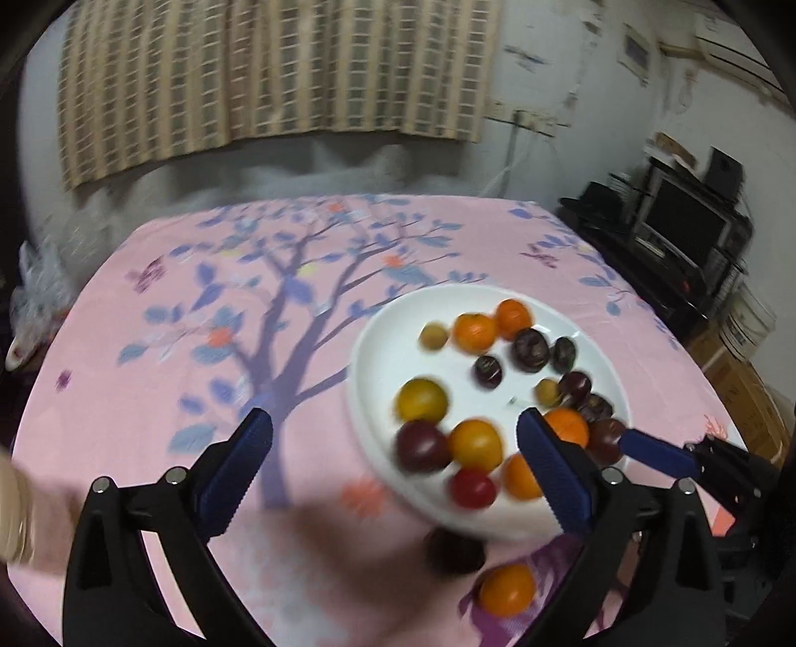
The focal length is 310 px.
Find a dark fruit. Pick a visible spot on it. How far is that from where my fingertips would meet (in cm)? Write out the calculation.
Where the fingertips would meet: at (393, 407), depth ≈ 13.1 cm
Dark fruit: at (421, 446), depth ≈ 17.3 cm
Ahead = object depth − fingertip depth = 17.3 − 13.1 = 4.2 cm
Right of the fingertips ≈ 1.7 cm
Down from the fingertips ≈ 3.6 cm
Straight-line distance = √(ahead² + right² + down²) = √(4.2² + 1.7² + 3.6²) = 5.8 cm
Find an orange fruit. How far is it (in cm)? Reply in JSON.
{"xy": [567, 423], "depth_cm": 19.1}
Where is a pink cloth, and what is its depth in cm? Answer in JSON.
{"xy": [214, 315], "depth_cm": 28.7}
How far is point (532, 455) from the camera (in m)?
0.094
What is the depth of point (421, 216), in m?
0.513
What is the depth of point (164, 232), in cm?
40.5
